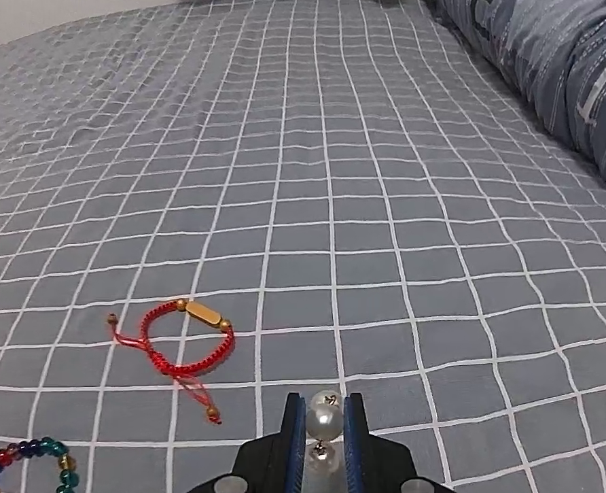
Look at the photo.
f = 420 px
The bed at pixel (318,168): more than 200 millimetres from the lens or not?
Yes.
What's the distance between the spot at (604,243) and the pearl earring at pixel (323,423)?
346 millimetres.
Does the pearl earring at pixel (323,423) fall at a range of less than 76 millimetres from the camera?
No.
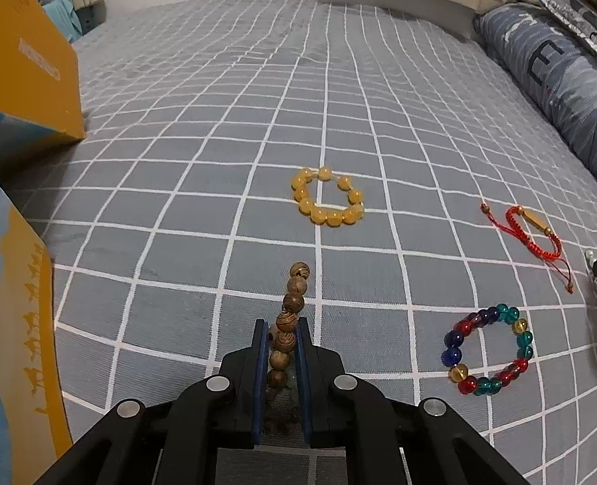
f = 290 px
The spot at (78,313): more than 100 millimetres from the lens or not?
Yes.
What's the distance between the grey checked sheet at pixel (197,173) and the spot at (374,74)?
383 millimetres.
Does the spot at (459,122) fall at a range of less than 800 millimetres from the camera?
Yes.
